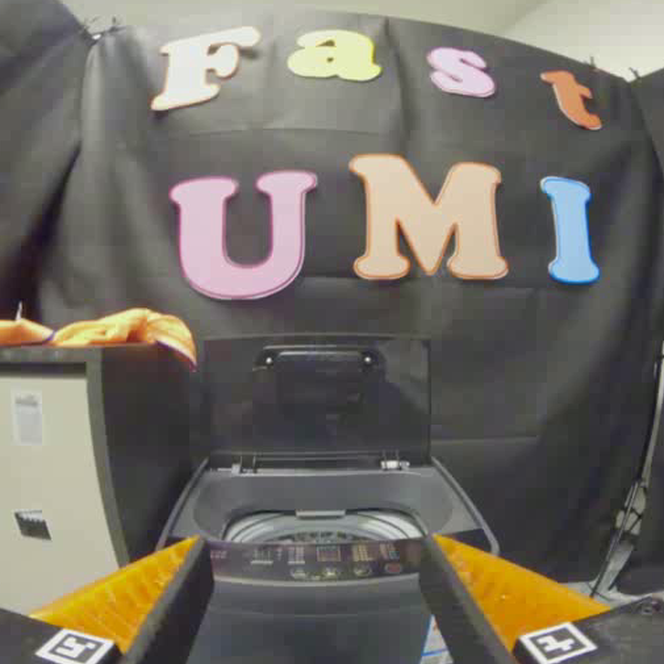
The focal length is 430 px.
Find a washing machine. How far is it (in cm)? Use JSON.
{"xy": [318, 493], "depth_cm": 61.3}
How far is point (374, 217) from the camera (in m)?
0.802
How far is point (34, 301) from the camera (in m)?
0.793
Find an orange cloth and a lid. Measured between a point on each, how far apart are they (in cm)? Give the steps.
Orange cloth: pixel (137, 326), depth ≈ 46.1 cm
Lid: pixel (312, 395), depth ≈ 63.4 cm
Difference across the image ≈ 22.0 cm
Depth difference = 63.4 − 46.1 = 17.3 cm
Straight-line distance = √(difference across the image² + depth difference²) = √(22.0² + 17.3²) = 28.0 cm
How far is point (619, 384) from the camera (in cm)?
88.8
